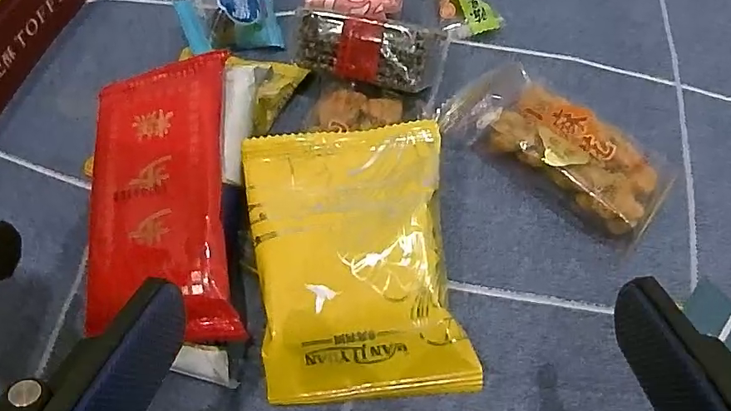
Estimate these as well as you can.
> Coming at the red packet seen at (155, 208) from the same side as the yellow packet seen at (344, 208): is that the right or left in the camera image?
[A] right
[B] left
[A]
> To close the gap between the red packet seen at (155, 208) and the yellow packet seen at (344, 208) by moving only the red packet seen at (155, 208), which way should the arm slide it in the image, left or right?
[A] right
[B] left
[A]
